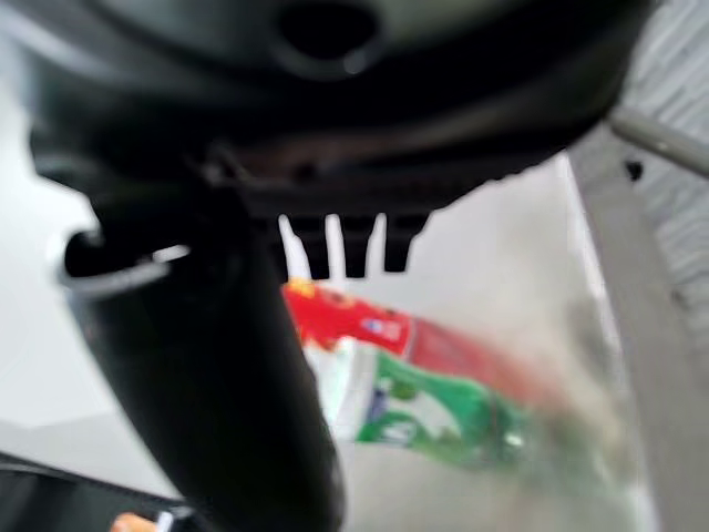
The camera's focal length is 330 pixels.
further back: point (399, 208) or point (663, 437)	point (663, 437)
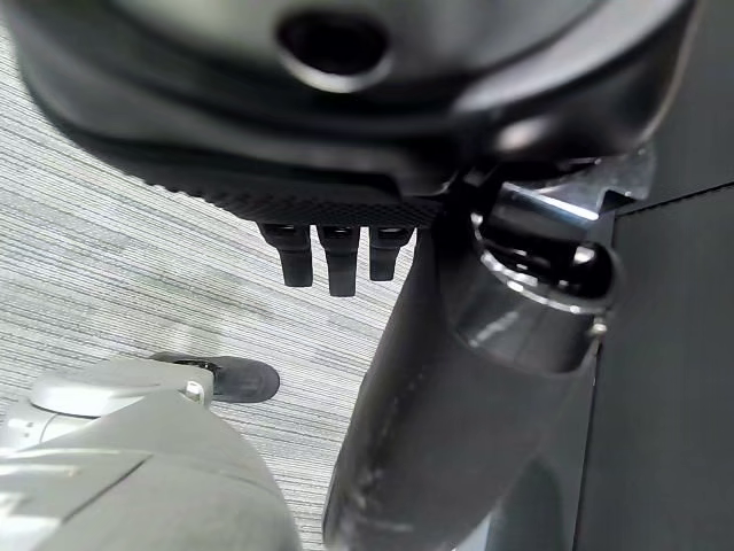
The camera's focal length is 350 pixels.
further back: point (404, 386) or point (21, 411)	point (21, 411)
